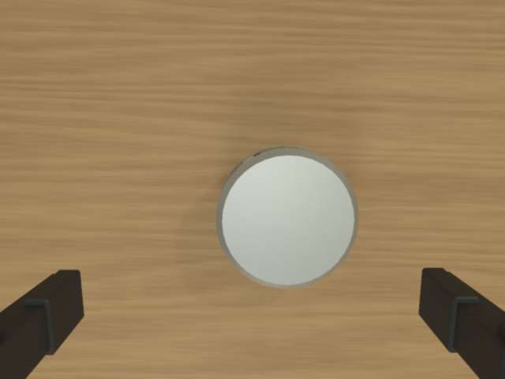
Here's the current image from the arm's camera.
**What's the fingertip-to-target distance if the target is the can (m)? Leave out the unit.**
0.109

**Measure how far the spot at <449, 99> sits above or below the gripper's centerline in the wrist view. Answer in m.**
up: 0.063

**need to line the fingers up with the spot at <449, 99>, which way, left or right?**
right

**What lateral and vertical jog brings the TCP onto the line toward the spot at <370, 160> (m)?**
right: 0.078 / up: 0.024

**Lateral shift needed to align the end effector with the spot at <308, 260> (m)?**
right: 0.034

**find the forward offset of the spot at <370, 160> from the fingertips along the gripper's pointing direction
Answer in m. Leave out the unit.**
0.145

